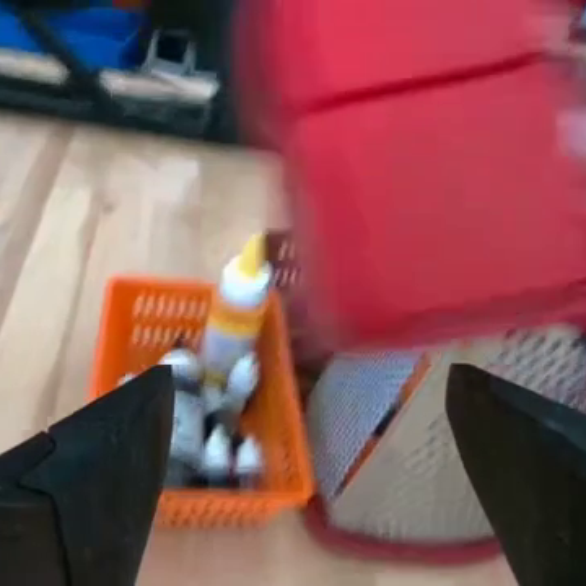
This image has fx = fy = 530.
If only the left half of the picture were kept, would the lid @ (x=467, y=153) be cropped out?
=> Yes
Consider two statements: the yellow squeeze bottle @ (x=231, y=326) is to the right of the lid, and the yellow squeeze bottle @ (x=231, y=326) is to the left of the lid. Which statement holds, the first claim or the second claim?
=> The second claim
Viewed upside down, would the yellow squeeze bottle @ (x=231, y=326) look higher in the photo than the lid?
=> Yes
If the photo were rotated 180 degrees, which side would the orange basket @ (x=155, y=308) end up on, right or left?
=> Right
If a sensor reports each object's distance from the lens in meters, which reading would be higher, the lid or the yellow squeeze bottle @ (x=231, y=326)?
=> The yellow squeeze bottle
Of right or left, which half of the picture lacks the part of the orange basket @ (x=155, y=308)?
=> Right
